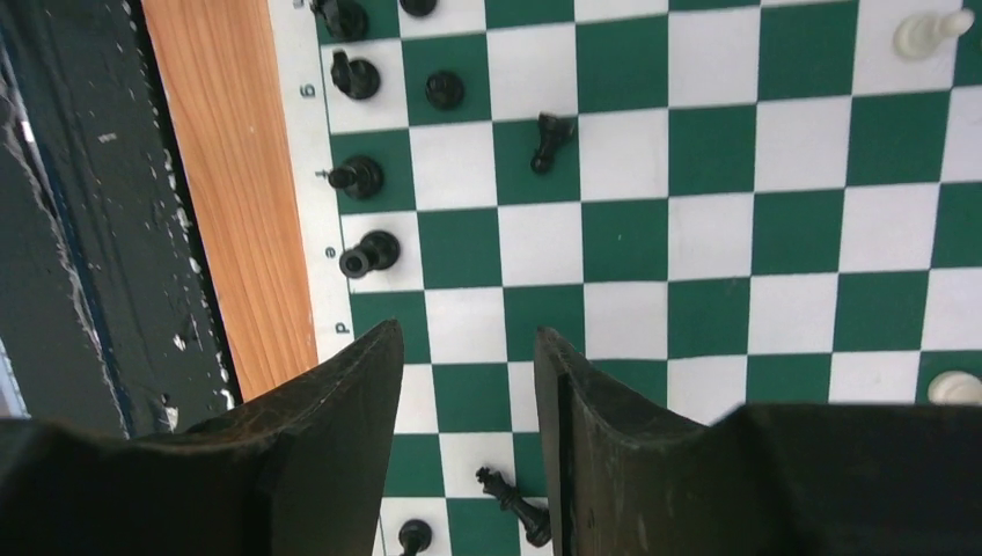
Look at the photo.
| gripper tip distance to the board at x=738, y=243 | 13.9 cm |
| the white pawn at x=925, y=29 sideways correction | right 17.6 cm |
| the white pawn at x=925, y=29 along-axis offset from fingertips | 11.4 cm |
